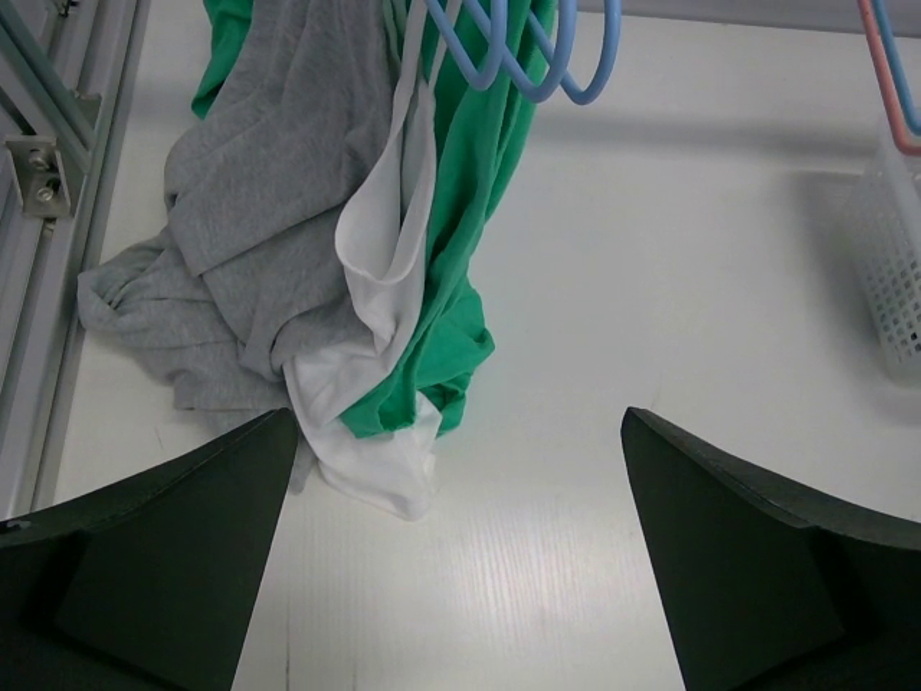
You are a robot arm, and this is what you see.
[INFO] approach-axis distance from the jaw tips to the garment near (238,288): 185 mm
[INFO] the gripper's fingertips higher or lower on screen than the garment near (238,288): Lower
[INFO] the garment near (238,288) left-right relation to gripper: Left
